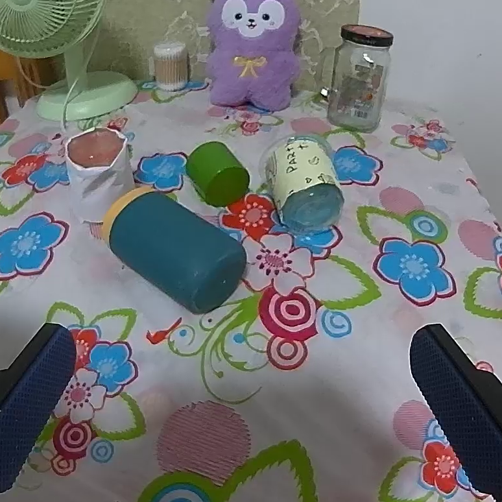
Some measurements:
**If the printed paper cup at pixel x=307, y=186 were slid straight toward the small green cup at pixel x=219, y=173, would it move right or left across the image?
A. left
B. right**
A

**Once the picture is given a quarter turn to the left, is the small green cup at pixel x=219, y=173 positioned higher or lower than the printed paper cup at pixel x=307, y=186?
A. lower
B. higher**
A

